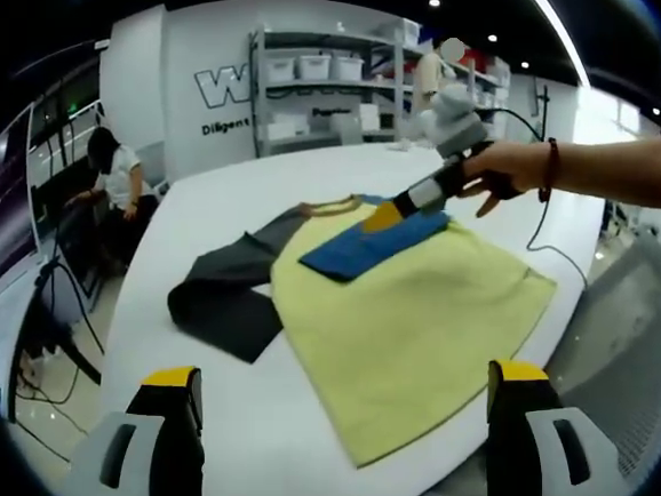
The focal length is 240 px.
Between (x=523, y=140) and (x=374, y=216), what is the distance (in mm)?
5771

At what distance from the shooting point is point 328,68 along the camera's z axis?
1940 millimetres

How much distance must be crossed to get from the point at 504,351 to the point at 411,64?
11.849ft

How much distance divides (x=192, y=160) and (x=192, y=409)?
2.761 meters

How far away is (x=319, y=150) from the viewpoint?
1.124 metres

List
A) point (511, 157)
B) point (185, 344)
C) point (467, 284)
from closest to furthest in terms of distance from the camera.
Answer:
point (511, 157) → point (185, 344) → point (467, 284)

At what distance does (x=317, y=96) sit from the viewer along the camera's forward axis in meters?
2.520

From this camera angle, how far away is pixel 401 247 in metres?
0.357

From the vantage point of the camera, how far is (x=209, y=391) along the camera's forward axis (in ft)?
0.588

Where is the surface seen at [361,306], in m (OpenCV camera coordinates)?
(0.035, 0.066, 0.267)

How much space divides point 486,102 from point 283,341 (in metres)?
4.757

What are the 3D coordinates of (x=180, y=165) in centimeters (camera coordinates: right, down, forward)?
(-162.0, -89.5, 214.2)

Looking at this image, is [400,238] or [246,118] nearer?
[400,238]

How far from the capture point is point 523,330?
204 mm

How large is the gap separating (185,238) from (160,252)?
6.2 cm

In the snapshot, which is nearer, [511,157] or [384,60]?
[511,157]

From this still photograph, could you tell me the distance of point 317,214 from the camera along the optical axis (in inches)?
18.41

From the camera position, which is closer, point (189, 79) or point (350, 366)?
point (350, 366)

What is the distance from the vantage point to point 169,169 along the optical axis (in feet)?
6.878

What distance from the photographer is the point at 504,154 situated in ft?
0.629

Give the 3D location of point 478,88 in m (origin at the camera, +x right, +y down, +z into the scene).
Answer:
(2.704, -3.036, 3.188)

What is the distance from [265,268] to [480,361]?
0.955ft

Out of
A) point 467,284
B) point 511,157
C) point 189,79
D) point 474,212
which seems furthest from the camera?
point 189,79
